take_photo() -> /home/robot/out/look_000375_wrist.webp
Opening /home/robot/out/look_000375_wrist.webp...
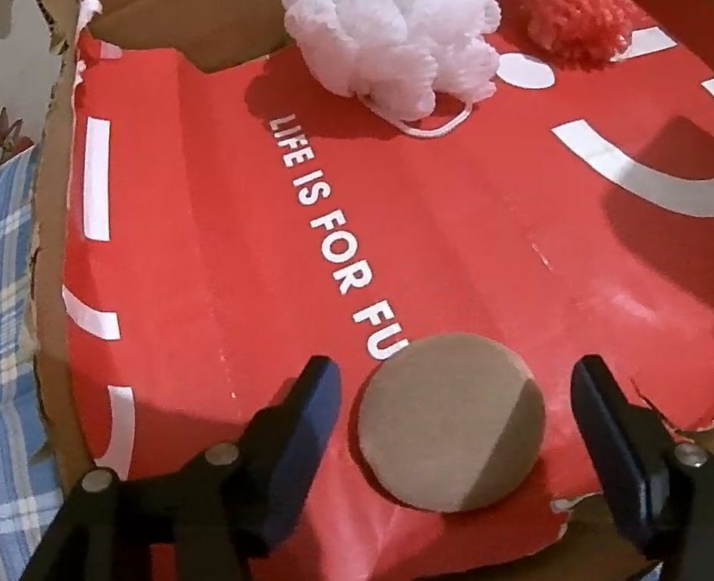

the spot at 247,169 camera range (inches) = 8
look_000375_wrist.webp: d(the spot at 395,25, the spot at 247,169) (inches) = 3
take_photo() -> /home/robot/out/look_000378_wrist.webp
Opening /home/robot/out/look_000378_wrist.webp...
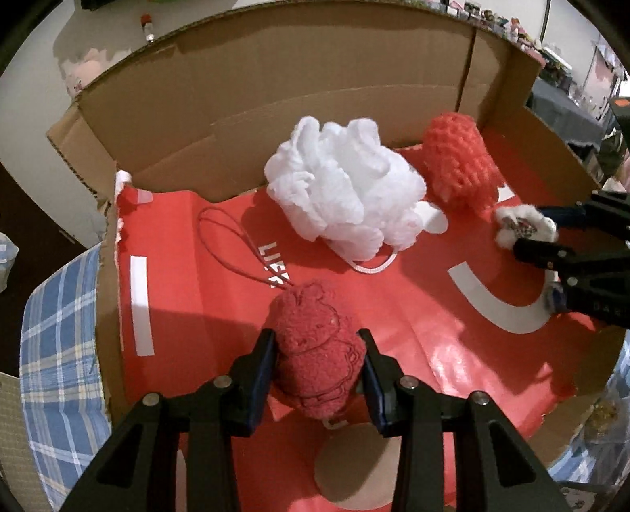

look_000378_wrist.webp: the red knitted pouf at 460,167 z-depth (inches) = 6
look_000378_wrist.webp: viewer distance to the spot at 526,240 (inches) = 5
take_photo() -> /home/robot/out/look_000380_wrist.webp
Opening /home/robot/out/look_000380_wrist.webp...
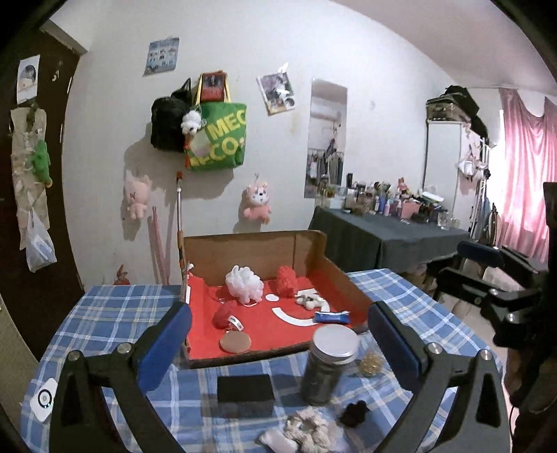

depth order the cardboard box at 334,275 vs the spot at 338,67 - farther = spot at 338,67
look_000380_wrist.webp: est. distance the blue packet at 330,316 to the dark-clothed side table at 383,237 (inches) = 26
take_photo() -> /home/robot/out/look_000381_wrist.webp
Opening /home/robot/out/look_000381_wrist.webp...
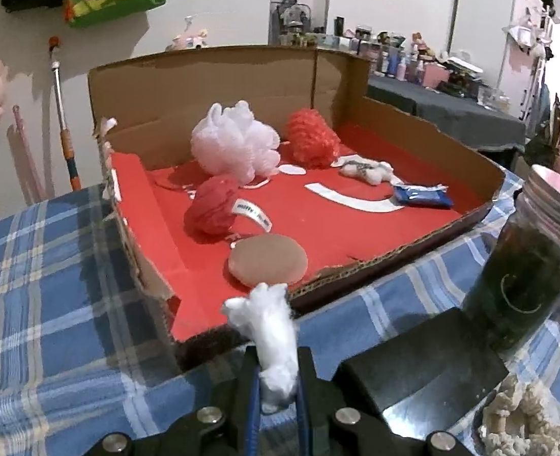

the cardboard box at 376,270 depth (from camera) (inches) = 8
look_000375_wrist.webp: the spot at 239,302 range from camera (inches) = 6
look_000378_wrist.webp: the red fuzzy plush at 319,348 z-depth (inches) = 4
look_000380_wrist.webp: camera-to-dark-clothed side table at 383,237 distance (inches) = 36
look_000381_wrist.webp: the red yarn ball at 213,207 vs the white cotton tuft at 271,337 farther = red yarn ball
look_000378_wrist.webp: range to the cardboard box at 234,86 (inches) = 5
